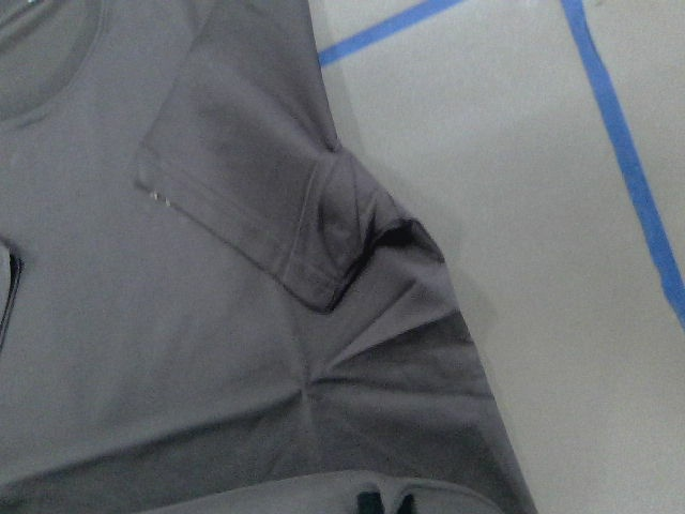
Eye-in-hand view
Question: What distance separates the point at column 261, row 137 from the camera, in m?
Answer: about 0.317 m

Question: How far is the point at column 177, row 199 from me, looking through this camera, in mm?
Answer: about 334 mm

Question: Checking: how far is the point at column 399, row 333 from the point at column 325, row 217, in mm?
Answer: about 83 mm

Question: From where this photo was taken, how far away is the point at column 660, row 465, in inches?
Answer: about 9.9 in

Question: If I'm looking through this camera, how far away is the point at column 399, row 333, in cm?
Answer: about 28.8 cm

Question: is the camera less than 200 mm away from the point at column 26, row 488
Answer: no

